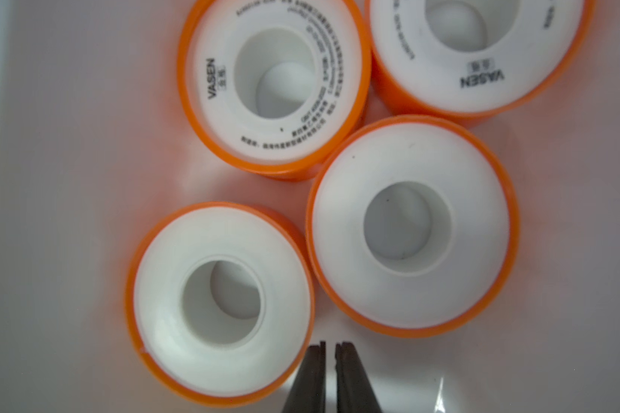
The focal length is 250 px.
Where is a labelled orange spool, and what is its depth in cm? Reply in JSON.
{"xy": [248, 39], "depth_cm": 9.3}
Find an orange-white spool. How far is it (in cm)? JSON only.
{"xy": [468, 54], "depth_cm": 8.7}
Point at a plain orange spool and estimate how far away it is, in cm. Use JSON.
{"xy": [218, 402], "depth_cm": 9.3}
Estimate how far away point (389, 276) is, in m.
0.090
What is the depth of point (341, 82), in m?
0.090
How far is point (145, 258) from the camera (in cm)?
9.6
